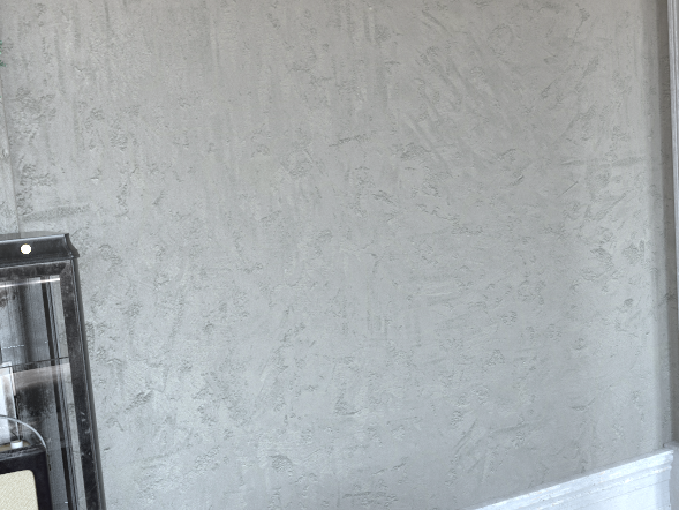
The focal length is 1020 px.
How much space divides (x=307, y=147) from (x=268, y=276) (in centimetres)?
44

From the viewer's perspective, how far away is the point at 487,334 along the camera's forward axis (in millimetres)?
3712

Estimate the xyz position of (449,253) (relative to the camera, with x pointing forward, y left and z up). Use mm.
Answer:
(3612, -389, 6)

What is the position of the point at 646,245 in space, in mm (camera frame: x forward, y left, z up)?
(4085, -1242, 40)

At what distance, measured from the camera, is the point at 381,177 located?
11.4 ft

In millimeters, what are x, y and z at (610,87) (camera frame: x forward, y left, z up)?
(3948, -1052, 651)

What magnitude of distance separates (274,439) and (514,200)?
4.10ft

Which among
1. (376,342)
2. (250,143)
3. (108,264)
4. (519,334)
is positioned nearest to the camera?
(108,264)

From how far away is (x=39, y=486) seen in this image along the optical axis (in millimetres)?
2337

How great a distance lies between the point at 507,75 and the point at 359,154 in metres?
0.69

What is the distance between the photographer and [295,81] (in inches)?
130

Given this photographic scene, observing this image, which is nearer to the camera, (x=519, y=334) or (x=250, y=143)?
(x=250, y=143)

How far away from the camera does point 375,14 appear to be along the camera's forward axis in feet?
11.2

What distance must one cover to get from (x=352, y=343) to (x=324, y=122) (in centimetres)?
74

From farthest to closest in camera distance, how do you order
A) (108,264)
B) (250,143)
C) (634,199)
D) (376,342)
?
(634,199) > (376,342) > (250,143) > (108,264)

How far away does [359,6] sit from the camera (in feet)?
11.1

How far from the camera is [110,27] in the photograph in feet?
9.84

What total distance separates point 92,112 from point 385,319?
3.88ft

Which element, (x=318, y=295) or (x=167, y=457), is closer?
(x=167, y=457)

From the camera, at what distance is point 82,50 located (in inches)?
117

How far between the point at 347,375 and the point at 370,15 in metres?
1.20

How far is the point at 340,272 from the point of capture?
3401 mm

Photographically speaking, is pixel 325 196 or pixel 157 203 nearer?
pixel 157 203
